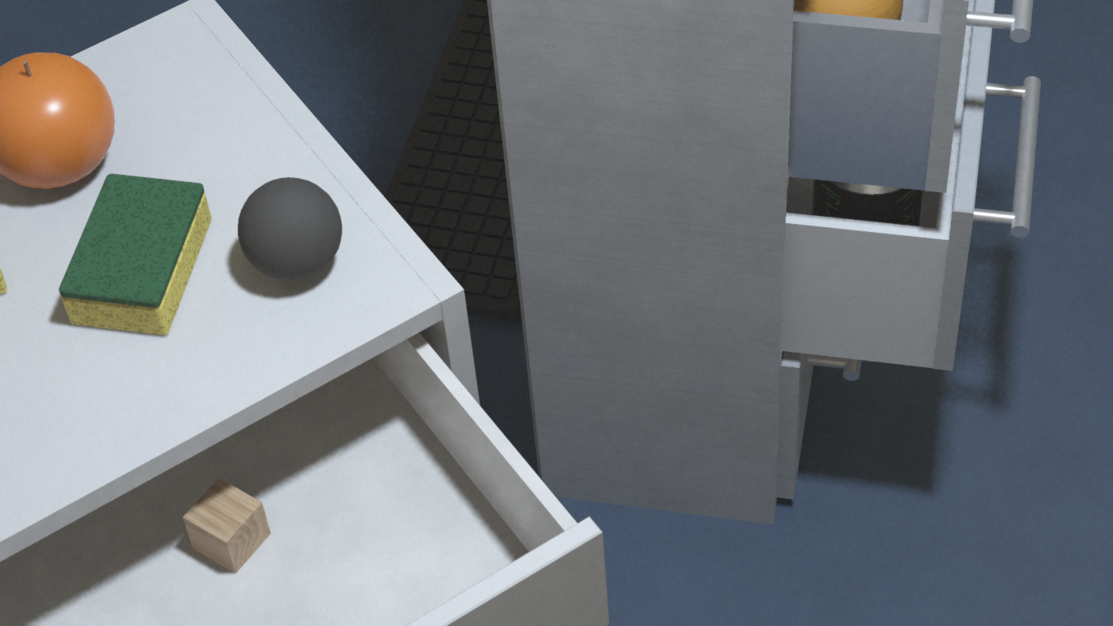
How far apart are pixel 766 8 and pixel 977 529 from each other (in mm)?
502

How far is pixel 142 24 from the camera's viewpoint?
1370mm

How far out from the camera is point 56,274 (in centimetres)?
124.5

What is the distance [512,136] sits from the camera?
1.27 metres

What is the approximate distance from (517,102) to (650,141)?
78 mm

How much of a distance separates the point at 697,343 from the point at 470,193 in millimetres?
379

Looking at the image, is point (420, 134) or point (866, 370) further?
point (420, 134)

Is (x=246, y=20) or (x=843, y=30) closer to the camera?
(x=843, y=30)

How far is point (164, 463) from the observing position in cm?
117.0

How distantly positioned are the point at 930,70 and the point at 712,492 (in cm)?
41.5

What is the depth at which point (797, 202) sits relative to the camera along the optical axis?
147.4 cm

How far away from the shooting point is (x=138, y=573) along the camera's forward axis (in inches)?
49.00

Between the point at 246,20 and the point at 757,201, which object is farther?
the point at 246,20

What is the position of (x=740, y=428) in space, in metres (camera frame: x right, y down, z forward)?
(0.119, 0.075, 1.445)

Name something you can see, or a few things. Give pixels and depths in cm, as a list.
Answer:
- sponge [136,254]: 121.1 cm
- cube [226,525]: 122.4 cm

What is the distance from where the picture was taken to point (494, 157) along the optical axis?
68.15 inches

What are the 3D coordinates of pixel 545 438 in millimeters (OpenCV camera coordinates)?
(-7, 84, 1496)

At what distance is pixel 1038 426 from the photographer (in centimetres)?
156.3
